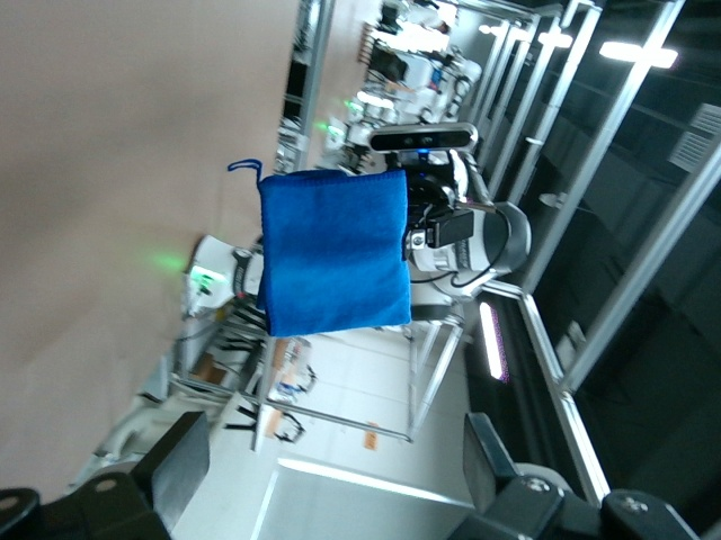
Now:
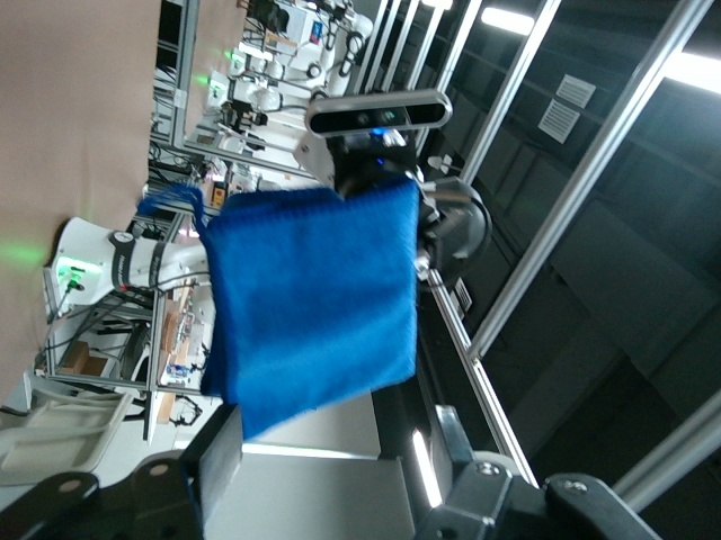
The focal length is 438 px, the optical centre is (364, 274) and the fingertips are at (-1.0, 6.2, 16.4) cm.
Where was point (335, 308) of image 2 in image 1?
[338, 247]
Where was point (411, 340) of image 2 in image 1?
[403, 291]
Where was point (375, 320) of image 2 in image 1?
[367, 261]
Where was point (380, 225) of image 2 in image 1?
[371, 196]
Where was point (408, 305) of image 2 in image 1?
[396, 259]
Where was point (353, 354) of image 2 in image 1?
[357, 293]
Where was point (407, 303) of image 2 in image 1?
[395, 257]
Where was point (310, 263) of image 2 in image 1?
[324, 215]
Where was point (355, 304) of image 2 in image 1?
[352, 247]
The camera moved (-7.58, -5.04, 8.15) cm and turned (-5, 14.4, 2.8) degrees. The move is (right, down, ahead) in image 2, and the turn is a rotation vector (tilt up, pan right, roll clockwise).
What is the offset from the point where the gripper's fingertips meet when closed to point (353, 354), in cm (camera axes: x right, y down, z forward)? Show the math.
Match in image 1: (357, 293)
Lens distortion: small
Corrected for the turn = (357, 293) rotated by (5, -14.4, -2.8) degrees = (244, 258)
Shift in x = 244 - 353 = -109 px
Pixels from centre = 244 - 364 = -120 px
Depth = (focal length * move right - pixels from centre * move ahead) / shift = (438 * (-7.58) - (-120) * 8.15) / (-109) = (-3320.04 - (-978)) / (-109) = -2342.04 / (-109) = 21.5 cm
Right of the camera = (x - centre x) * depth / focal length = (353 - 364) * 21.5 / 438 = -0.5 cm
Down from the camera = (y - centre y) * depth / focal length = (354 - 274) * 21.5 / 438 = 3.9 cm
From the fingertips = (right, down, depth) - fingertips = (-0.5, 3.9, 21.5) - (-1.0, 6.2, 16.4) = (0.5, -2.3, 5.1) cm
Is that point where the fingertips would close? no
